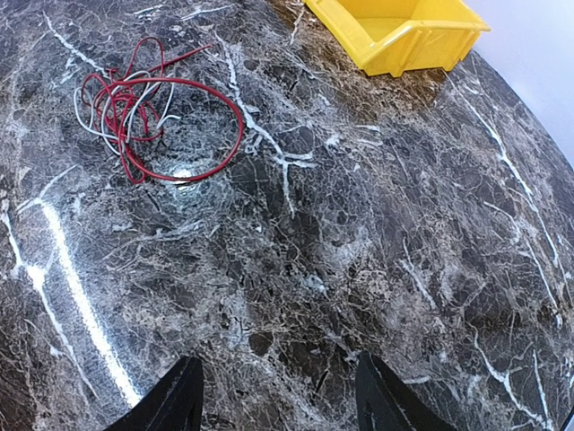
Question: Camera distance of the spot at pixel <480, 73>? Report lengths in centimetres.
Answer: 32.8

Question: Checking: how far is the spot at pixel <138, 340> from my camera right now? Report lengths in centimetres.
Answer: 18.1

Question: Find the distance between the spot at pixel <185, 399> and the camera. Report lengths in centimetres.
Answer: 7.9

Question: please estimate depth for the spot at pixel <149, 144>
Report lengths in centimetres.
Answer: 23.4

